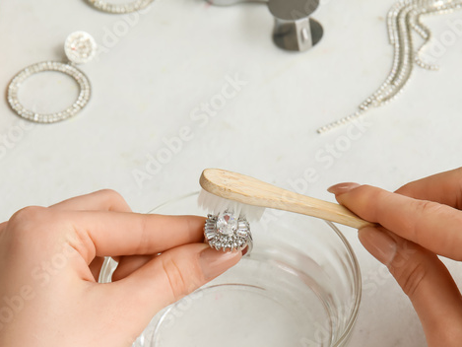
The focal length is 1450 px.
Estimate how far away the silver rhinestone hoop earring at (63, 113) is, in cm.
77.0
